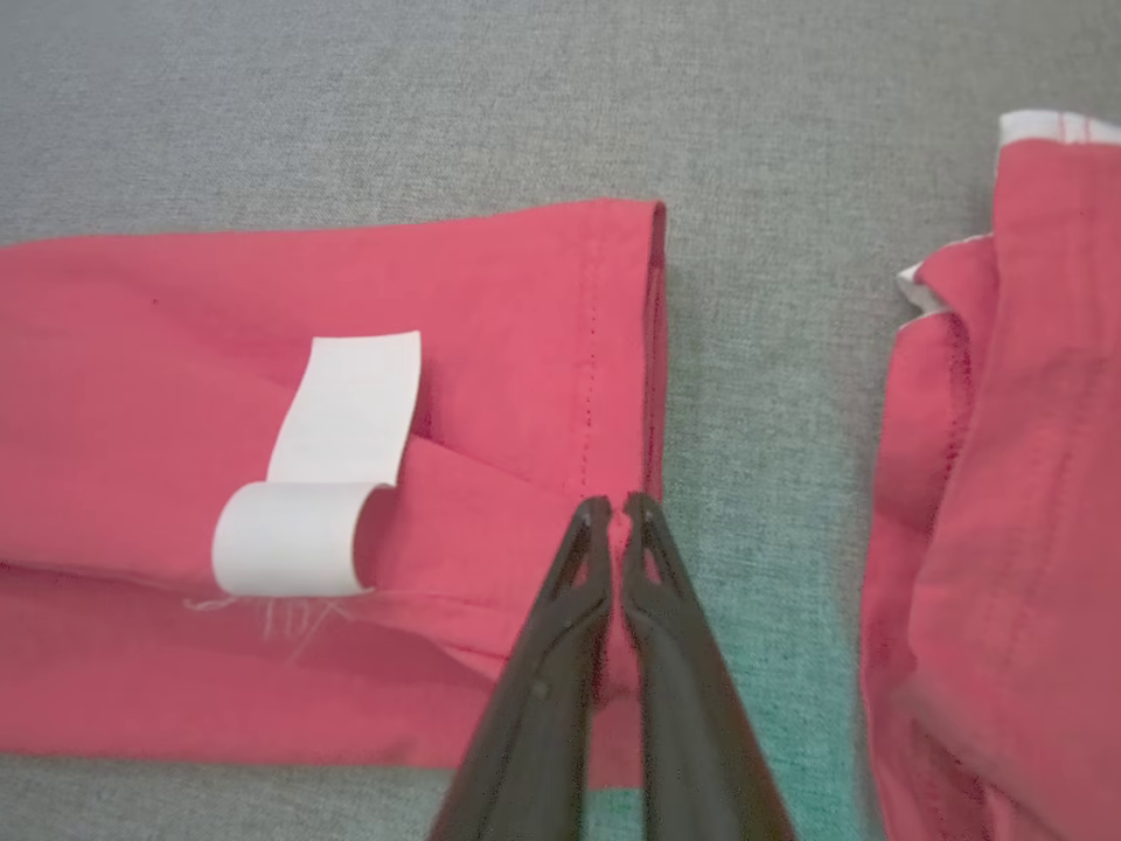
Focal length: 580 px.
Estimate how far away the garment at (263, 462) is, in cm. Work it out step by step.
True span ≈ 12.6 cm
Endpoints: (263, 233), (263, 760)
Span in pixels = 760 - 233 = 527 px
Distance from the camera = focal length · true span / span in pixels = 580 · 12.6 / 527 = 13.9 cm
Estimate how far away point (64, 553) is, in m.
0.111
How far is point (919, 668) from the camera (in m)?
0.094
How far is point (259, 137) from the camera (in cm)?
17.5
